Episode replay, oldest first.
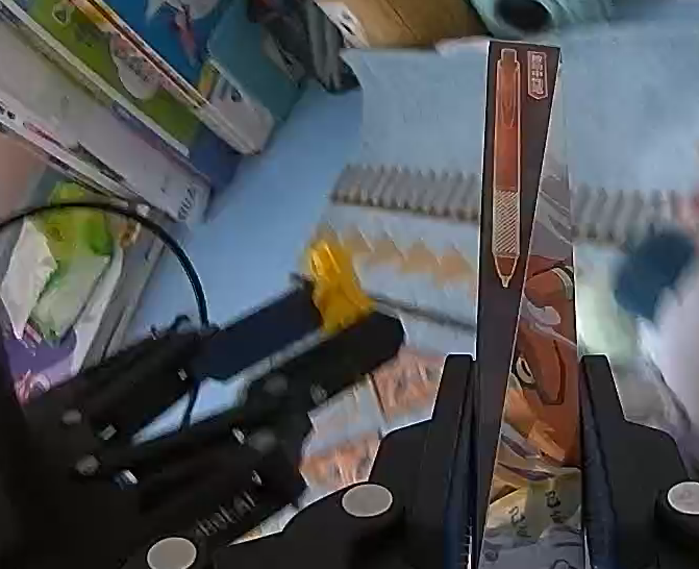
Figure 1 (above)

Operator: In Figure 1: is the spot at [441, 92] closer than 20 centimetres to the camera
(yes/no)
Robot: No
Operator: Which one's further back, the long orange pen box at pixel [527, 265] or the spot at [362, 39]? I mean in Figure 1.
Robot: The spot at [362, 39]
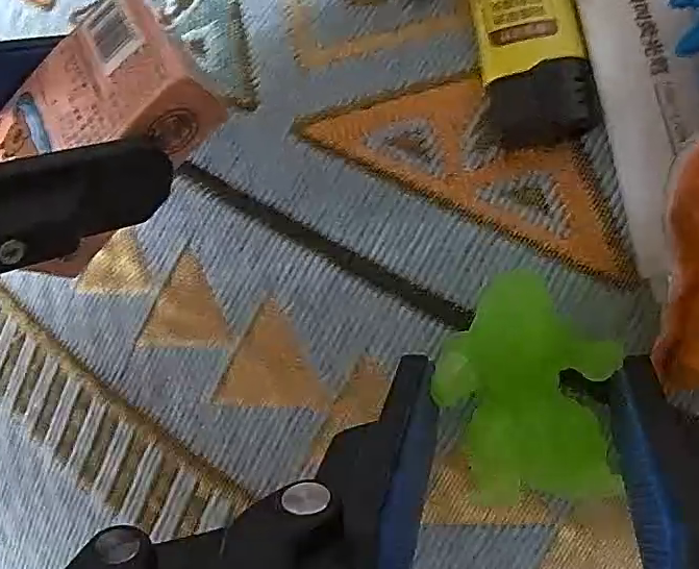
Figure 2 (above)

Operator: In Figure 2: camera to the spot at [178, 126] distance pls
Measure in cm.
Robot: Approximately 12.9 centimetres
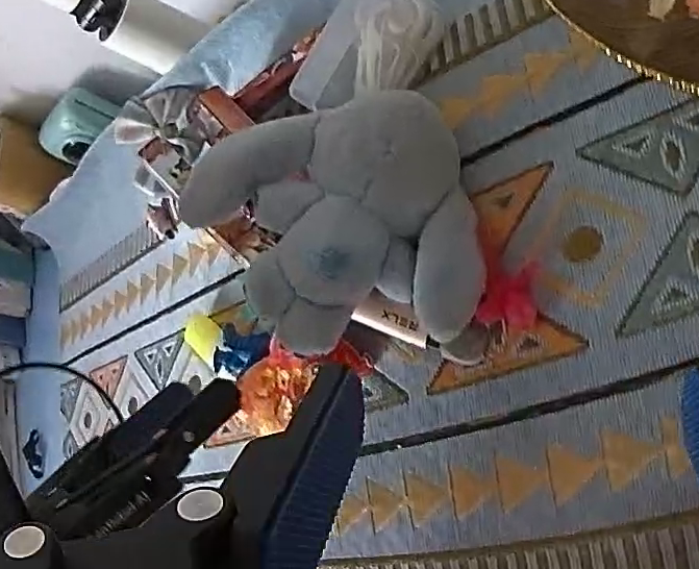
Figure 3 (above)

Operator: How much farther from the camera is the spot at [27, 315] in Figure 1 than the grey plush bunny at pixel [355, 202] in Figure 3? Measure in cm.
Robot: 29.3 centimetres
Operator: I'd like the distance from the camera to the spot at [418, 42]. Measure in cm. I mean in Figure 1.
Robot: Approximately 36.2 centimetres
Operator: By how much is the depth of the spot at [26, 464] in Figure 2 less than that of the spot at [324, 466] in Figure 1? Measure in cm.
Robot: 19.2 centimetres
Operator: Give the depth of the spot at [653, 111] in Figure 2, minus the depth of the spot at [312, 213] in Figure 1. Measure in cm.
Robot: -33.0 centimetres
